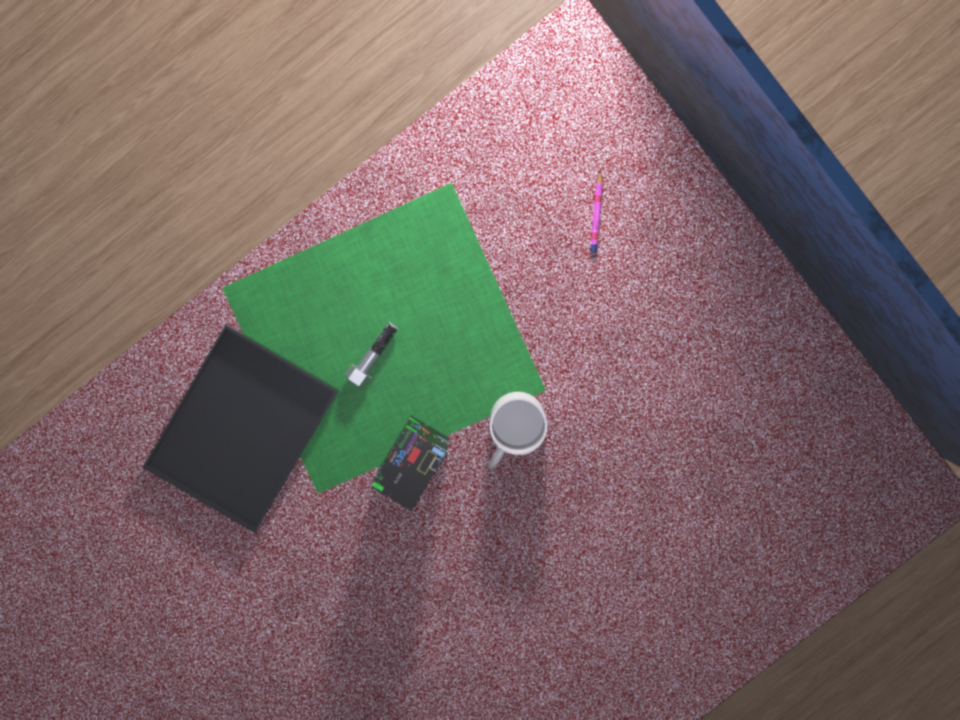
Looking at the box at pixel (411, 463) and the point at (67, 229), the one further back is the point at (67, 229).
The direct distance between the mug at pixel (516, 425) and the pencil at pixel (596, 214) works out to 0.32 metres.
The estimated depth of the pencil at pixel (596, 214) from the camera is 2.73 metres.
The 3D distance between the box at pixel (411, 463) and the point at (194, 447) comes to 0.36 metres.
